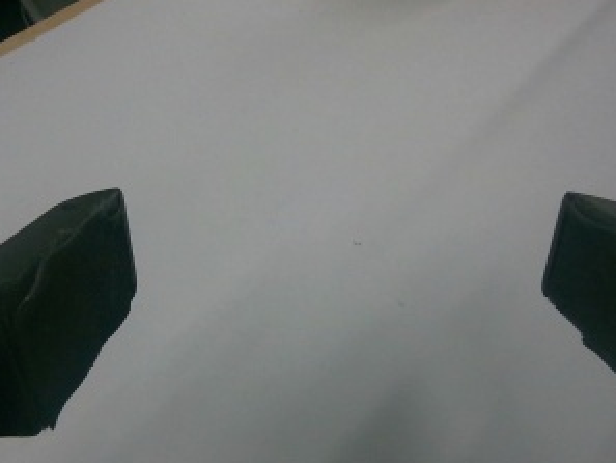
Question: Please identify which of the point at <206, 430> and the point at <364, 262> is nearest the camera.
Answer: The point at <206, 430> is nearer.

Question: What depth would a depth sensor at the camera report for the point at <137, 194>?
Answer: Approximately 22.9 centimetres.

Question: Estimate the distance from the camera to the point at <596, 208>.
Answer: 7.9 centimetres, roughly.

Question: How far from the camera would you say the point at <552, 268> is?
Answer: Around 8.9 centimetres.

